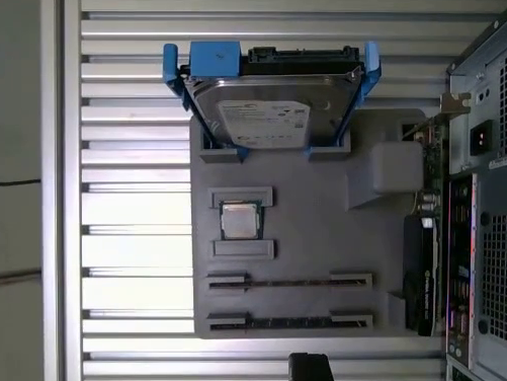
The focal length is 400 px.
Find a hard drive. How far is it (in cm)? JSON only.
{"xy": [267, 98], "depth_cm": 23.8}
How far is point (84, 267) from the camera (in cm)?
36.9
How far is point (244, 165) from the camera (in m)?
0.360
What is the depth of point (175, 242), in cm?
36.9
